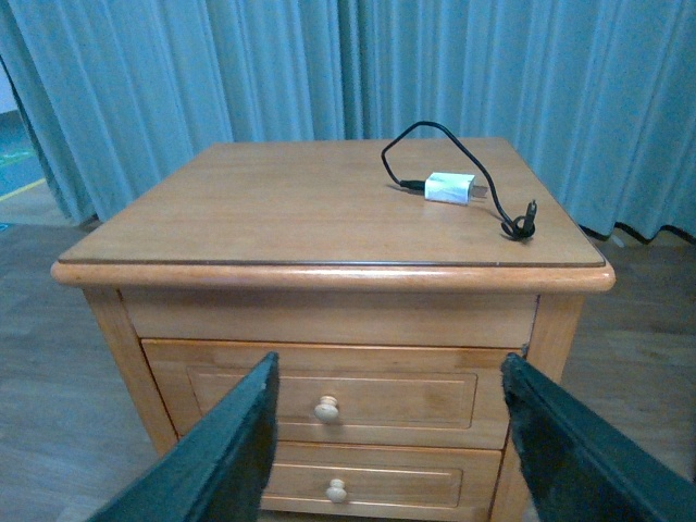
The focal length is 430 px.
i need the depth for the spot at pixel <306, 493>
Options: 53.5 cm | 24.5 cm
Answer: 53.5 cm
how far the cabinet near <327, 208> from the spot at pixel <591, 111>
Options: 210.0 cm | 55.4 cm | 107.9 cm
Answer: 107.9 cm
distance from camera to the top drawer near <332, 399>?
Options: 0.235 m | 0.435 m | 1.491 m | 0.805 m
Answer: 0.435 m
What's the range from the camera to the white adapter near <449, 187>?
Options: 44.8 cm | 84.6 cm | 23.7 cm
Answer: 44.8 cm
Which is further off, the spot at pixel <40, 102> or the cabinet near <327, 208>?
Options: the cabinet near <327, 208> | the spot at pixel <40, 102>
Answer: the spot at pixel <40, 102>
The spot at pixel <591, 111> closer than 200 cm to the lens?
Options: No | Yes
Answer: Yes
